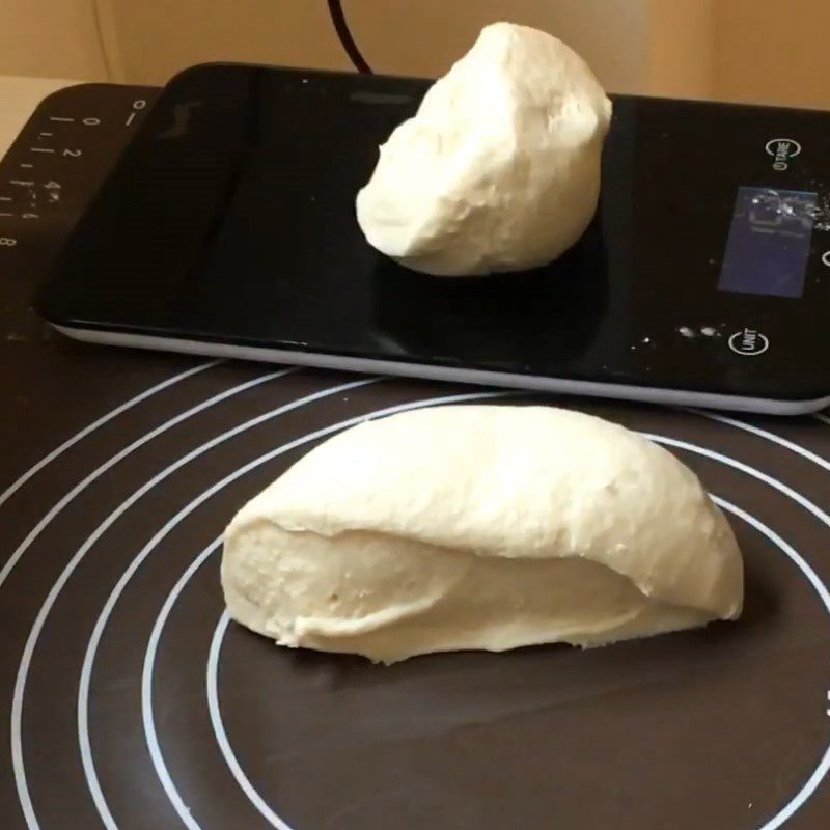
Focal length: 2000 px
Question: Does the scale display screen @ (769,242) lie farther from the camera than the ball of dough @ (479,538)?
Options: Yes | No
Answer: Yes

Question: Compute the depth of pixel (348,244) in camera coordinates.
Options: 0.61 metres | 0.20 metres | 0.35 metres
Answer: 0.61 metres

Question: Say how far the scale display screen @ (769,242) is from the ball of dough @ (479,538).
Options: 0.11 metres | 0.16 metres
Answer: 0.16 metres

